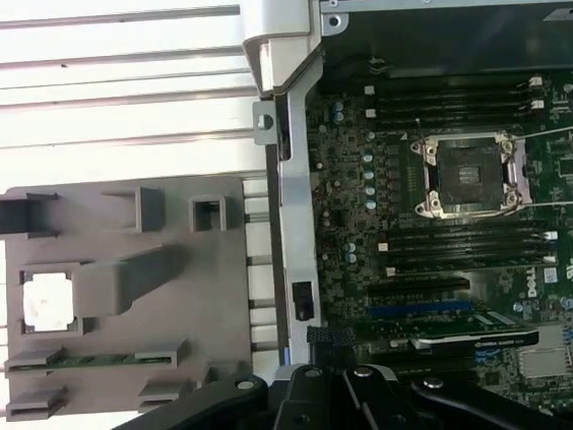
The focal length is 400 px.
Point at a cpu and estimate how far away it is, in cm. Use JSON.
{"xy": [50, 303], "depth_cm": 34.5}
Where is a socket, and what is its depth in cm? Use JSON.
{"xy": [467, 178], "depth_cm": 35.9}
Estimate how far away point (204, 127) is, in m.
0.376
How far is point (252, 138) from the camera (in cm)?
37.6
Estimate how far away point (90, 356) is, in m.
0.357
